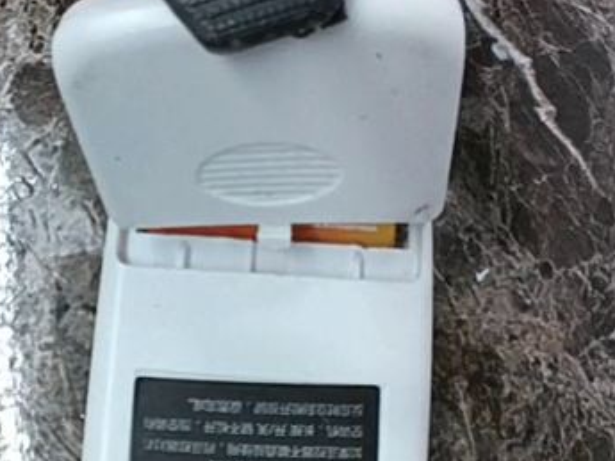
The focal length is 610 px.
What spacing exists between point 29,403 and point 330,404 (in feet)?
0.183

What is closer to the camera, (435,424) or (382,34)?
(382,34)

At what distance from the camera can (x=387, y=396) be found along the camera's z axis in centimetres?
8.9

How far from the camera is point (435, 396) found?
0.352 feet

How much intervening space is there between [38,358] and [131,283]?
0.029 metres

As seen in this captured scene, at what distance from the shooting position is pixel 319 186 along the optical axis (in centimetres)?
8.1

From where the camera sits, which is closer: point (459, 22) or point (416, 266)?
point (459, 22)

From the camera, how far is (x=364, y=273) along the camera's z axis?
0.097m

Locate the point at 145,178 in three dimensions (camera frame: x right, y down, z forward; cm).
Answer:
(-2.2, -0.7, 8.0)

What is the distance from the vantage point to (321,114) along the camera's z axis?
73 millimetres

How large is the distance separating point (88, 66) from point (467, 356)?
0.271ft

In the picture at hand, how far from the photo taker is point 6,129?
11.7 cm

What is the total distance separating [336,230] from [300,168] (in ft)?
0.074

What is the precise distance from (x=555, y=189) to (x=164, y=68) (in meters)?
0.089

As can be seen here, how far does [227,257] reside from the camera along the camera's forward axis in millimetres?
95

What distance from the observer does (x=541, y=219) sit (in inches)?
4.73

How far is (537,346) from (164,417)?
0.233 ft

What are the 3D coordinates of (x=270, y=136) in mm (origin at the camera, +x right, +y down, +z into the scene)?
(-5, -12, 75)

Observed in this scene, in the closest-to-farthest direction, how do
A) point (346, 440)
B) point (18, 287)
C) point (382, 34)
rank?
point (382, 34) → point (346, 440) → point (18, 287)

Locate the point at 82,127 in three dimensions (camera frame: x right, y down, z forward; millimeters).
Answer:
(-28, -13, 72)

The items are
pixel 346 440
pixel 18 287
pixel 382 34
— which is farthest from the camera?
pixel 18 287

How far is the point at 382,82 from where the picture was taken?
0.069 meters
